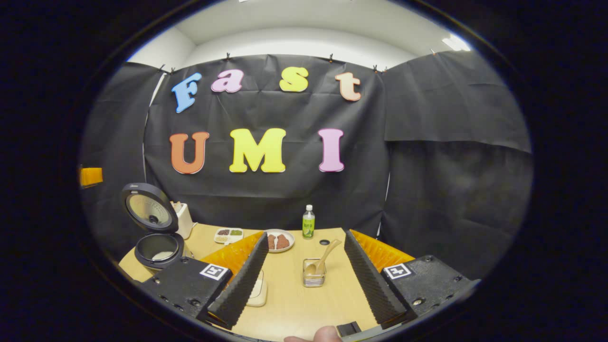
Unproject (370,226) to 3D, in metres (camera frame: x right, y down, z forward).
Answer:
(0.518, 0.467, 1.045)

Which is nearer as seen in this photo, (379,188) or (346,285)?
(346,285)

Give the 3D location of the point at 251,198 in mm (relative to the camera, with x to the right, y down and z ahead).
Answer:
(-329, 171, 885)

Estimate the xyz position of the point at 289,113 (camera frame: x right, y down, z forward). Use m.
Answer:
(-0.099, -0.438, 0.897)

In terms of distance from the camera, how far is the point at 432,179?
619mm

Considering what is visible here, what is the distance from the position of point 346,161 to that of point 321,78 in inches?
28.59

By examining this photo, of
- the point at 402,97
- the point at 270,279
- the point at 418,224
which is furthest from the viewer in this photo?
the point at 402,97

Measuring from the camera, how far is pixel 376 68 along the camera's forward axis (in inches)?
37.28

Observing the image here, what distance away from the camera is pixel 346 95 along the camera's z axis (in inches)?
36.82

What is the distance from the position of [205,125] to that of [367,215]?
4.384 ft

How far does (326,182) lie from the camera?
3.174 ft

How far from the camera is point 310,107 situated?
91.4 centimetres

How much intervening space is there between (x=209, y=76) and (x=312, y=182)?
3.789 feet

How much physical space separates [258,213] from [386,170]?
0.962 metres

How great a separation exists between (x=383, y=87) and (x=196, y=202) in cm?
174.0

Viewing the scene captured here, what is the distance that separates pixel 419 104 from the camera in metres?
0.639

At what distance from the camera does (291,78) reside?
85.8 centimetres

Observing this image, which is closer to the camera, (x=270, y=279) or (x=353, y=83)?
(x=270, y=279)

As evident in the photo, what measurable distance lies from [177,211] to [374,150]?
1297 millimetres

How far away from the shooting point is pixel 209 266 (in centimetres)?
6.1

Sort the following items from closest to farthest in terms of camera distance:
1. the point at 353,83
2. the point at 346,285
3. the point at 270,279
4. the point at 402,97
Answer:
the point at 346,285 < the point at 270,279 < the point at 402,97 < the point at 353,83

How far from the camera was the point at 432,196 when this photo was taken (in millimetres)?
613

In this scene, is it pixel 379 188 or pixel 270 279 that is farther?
pixel 379 188
